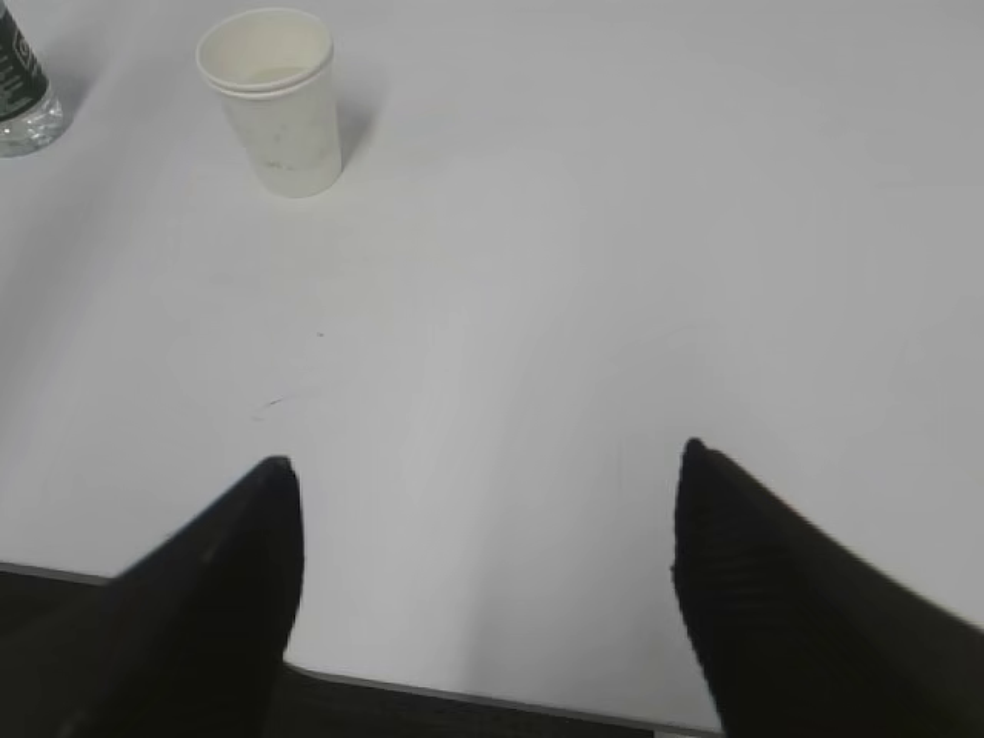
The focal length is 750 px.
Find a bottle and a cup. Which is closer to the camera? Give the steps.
Bottle: pixel (33, 119), depth ≈ 46.0 cm
Cup: pixel (265, 57), depth ≈ 41.6 cm
Compare the depths: 41.6 < 46.0
Answer: cup
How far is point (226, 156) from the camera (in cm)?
47.2
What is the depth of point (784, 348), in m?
0.395
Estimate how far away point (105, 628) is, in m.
0.074
